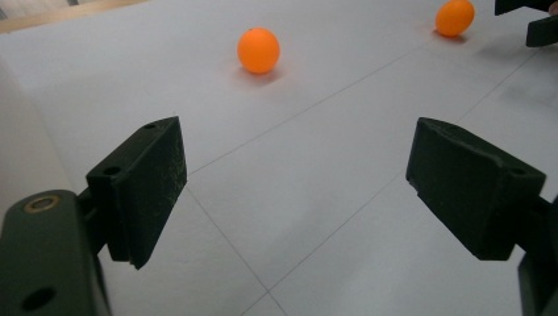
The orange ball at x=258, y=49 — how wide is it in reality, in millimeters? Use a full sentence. The width across the orange ball at x=258, y=49 works out to 37 mm.
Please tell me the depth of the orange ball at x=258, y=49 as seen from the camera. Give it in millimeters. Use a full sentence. The orange ball at x=258, y=49 sits 252 mm from the camera.
